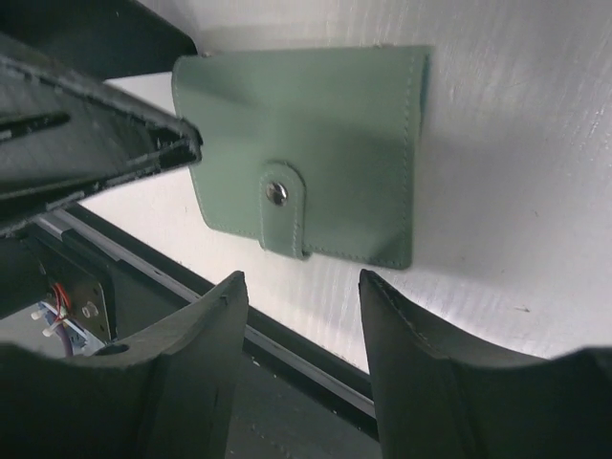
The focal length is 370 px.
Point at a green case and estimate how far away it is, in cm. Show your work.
Pixel: (311, 131)
Opposite edges: (284, 254), (302, 49)
Size in pixels = √((302 − 284)² + (254 − 49)²) = 206 px
Actual size ≈ 8.0 cm
Distance from the camera = focal length × actual size / size in pixels = 370 × 8.0 / 206 = 14.4 cm
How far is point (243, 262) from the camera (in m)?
0.20
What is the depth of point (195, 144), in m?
0.11
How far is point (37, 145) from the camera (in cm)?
9.6
